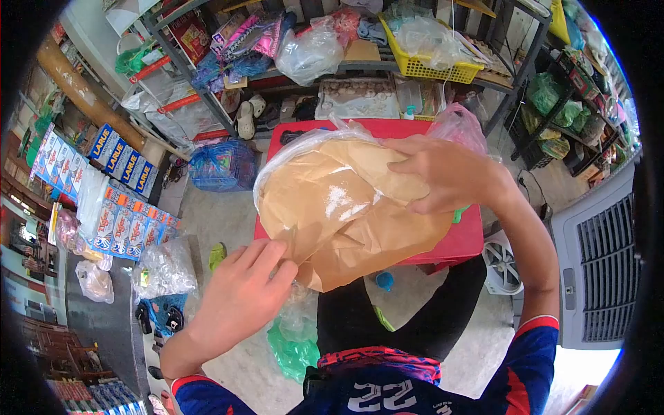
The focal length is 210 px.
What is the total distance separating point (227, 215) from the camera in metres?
1.08

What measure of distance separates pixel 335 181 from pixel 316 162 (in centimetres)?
5.4

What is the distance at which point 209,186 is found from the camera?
1.02m

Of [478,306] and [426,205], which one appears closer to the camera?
[426,205]

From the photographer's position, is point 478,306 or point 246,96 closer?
point 478,306

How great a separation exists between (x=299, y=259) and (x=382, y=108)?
1.00 m

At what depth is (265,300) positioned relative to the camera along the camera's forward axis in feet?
0.62

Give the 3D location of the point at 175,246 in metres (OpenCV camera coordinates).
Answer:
(-0.795, 0.202, 0.924)

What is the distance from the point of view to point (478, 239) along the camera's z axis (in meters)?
0.46

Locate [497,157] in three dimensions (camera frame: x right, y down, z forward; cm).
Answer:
(96.5, -28.3, 87.3)

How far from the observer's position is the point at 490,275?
2.464 feet

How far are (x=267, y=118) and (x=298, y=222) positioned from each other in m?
1.03

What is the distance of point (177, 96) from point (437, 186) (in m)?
1.33

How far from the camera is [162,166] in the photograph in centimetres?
120.2

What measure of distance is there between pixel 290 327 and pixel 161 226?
3.103 feet

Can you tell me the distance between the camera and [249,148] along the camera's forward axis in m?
1.09

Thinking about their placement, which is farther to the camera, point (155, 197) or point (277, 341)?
point (155, 197)

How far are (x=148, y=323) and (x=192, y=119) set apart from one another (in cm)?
131.6

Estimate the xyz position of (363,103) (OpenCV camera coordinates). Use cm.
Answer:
(20.9, -56.3, 103.6)

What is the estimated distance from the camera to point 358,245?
32.0 centimetres

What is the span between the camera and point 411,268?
2.976ft

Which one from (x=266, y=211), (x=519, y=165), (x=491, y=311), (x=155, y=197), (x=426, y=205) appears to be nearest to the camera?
(x=426, y=205)

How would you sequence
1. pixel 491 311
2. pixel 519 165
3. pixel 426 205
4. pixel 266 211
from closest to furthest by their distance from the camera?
pixel 426 205, pixel 266 211, pixel 491 311, pixel 519 165
